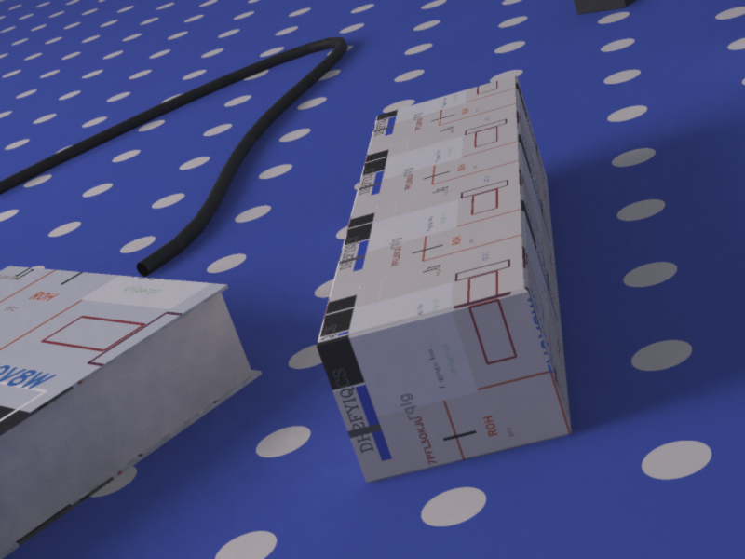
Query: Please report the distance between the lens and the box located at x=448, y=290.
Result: 34 centimeters.
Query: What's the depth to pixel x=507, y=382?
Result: 33 centimeters from the camera.
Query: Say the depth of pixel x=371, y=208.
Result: The depth is 41 centimeters.
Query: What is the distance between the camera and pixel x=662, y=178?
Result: About 47 centimeters.
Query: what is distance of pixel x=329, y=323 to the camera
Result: Roughly 34 centimeters from the viewpoint.
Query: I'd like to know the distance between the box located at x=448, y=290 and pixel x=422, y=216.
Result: Roughly 6 centimeters in a straight line.
